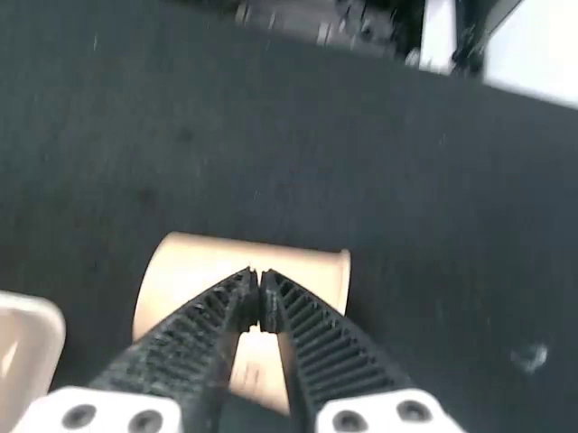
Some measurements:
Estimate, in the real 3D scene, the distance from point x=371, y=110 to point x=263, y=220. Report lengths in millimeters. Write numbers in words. one hundred millimetres
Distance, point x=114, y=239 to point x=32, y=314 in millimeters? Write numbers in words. fifty-six millimetres
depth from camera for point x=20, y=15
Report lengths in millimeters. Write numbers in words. two hundred sixty-six millimetres
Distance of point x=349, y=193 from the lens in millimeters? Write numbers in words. two hundred fifty-four millimetres
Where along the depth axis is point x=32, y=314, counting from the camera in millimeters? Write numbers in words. two hundred twenty millimetres
